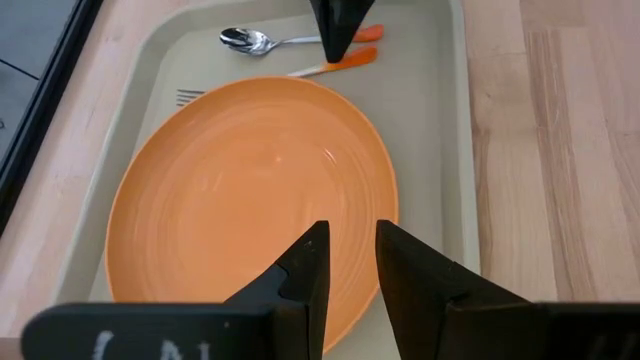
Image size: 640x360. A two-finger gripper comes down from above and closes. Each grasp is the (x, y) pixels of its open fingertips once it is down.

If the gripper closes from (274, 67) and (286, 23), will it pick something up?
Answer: No

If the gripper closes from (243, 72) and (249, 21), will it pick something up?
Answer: Yes

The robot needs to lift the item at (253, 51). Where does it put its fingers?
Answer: [[243, 64], [252, 27]]

